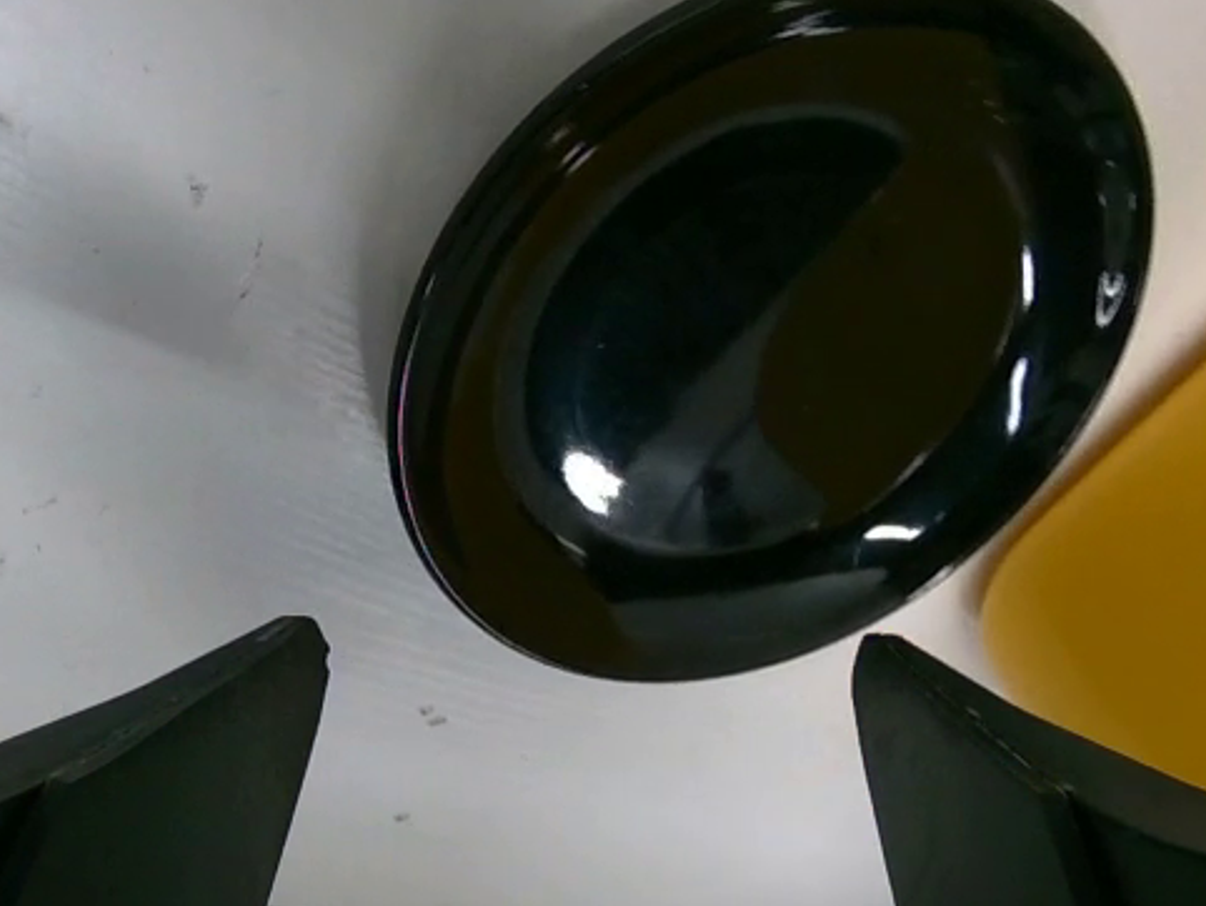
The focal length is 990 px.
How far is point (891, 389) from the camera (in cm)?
20.0
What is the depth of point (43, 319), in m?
0.148
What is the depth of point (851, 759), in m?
0.313
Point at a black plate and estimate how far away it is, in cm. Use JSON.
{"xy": [769, 314], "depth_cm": 17.9}
